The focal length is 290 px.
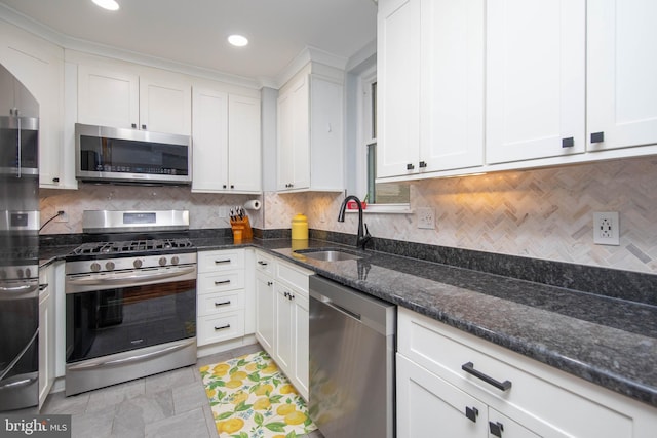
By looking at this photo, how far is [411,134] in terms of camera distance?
145 cm

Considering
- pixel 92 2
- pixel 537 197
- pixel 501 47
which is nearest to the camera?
pixel 501 47

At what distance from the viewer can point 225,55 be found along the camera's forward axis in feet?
8.06

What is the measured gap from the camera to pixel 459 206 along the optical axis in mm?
1582

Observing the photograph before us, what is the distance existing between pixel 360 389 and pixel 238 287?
1.60m

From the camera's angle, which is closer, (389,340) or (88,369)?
(389,340)

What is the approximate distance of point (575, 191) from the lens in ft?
3.74

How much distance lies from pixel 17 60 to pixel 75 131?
50 cm

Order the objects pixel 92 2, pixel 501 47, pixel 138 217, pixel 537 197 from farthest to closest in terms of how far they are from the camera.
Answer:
pixel 138 217 > pixel 92 2 > pixel 537 197 > pixel 501 47

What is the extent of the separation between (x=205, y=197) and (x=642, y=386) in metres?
3.13

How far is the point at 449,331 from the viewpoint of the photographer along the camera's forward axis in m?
0.91

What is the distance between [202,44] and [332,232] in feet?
6.06

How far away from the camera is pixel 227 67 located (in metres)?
2.66

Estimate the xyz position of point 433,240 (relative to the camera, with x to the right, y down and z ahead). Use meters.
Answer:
(0.62, 0.13, 1.72)

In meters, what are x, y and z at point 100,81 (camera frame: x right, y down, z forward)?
(-1.82, -1.10, 2.31)

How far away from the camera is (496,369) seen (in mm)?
784

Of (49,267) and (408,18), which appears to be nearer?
(408,18)

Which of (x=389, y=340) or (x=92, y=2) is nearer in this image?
(x=389, y=340)

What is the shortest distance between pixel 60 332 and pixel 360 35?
115 inches

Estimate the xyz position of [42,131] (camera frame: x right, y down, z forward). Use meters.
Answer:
(-2.02, -0.62, 2.05)

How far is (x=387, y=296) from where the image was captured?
3.59 ft

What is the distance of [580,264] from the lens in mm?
1124

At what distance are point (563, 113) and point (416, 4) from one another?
910 mm
